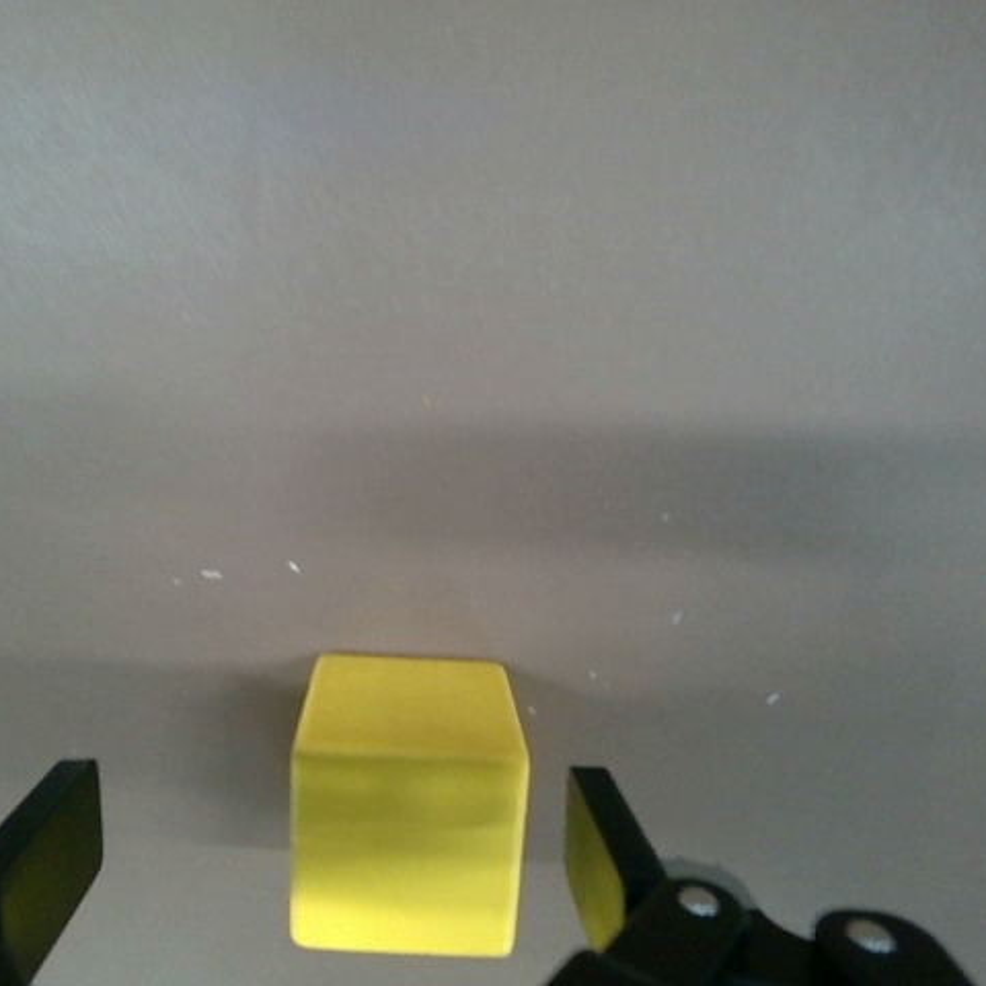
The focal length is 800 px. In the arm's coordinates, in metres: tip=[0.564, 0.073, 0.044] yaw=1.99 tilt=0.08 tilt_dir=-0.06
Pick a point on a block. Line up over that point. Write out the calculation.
Block: pixel (409, 750)
Spot straight below the gripper: (342, 776)
Gap right in the image: about 0.014 m
Gap up in the image: about 0.005 m
Image right, in the arm's axes = (cos(yaw), sin(yaw)) = (cos(1.99), sin(1.99)) = (-0.407, 0.913)
Image up, in the arm's axes = (-sin(yaw), cos(yaw)) = (-0.913, -0.407)
Move = gap right * image right + gap up * image up = 0.014 * (-0.407, 0.913) + 0.005 * (-0.913, -0.407) = (-0.010, 0.011) m
Target = tip + move = (0.564, 0.073) + (-0.010, 0.011) = (0.554, 0.084) m
Length of the move = sqrt((-0.010)^2 + 0.011^2) = 0.015 m
Lined up before the move (within 0.02 m)? 0.015 < 0.02, so yes
